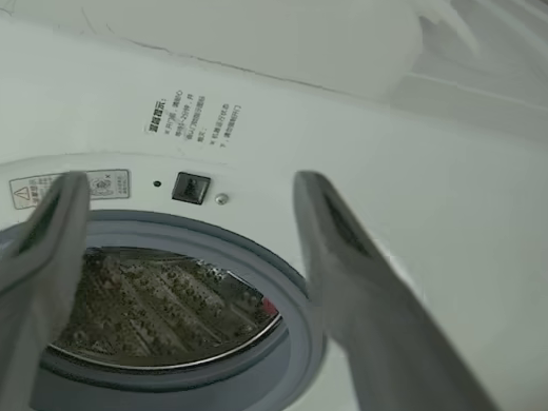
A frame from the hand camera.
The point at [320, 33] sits 35.8 cm from the camera.
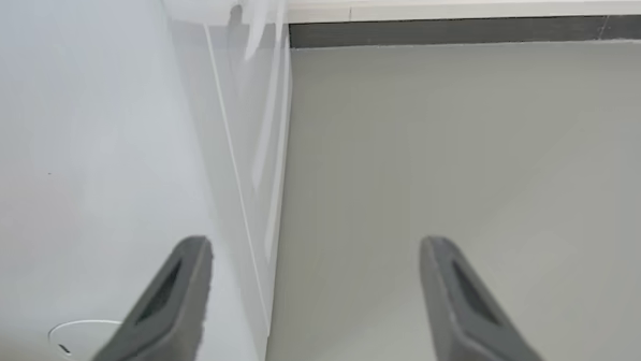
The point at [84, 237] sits 31.4 cm from the camera.
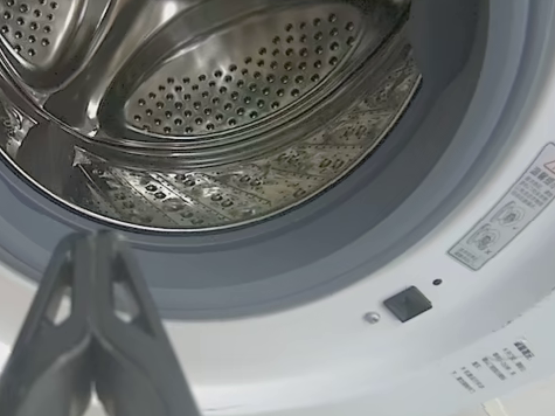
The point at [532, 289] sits 39.2 cm from the camera.
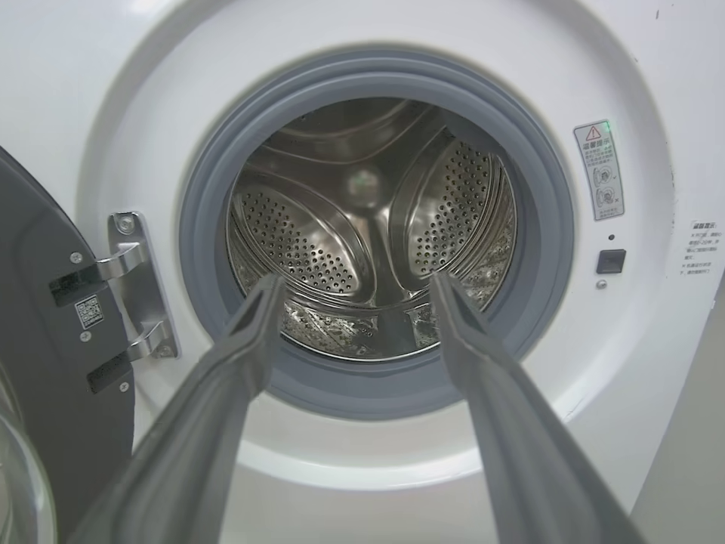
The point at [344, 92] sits 26.7 cm from the camera.
